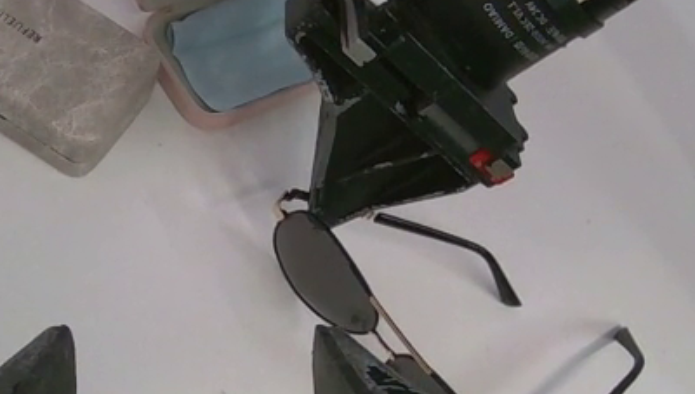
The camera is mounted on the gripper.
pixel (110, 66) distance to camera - 327mm
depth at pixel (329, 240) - 338mm
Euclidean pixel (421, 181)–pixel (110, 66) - 144mm
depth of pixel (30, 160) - 327mm
